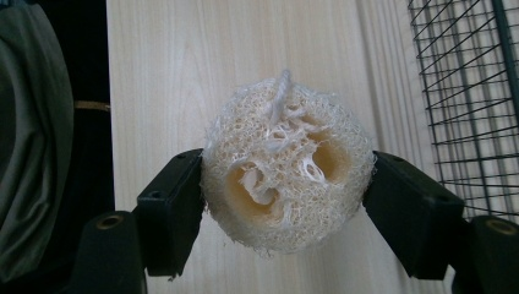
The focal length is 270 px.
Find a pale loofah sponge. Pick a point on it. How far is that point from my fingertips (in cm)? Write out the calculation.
Where the fingertips would meet: at (280, 162), depth ≈ 11.2 cm
Pale loofah sponge: at (289, 158), depth ≈ 7.6 cm
Ahead = object depth - fingertip depth = 7.6 - 11.2 = -3.6 cm
Right of the fingertips ≈ 0.0 cm
Down from the fingertips ≈ -0.3 cm
Total distance = √(ahead² + right² + down²) = √((-3.6)² + 0.0² + (-0.3)²) = 3.6 cm
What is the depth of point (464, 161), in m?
0.186
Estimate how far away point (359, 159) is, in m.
0.075
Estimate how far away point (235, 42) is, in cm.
21.6
